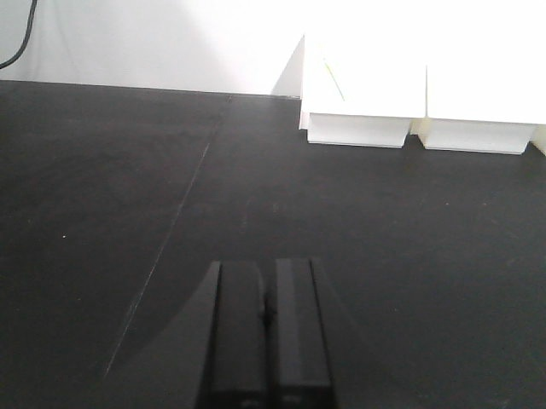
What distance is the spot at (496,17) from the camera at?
26.8 inches
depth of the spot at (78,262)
14.3 inches
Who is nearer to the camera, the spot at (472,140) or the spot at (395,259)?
the spot at (395,259)
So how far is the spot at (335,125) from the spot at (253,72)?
10.0 inches
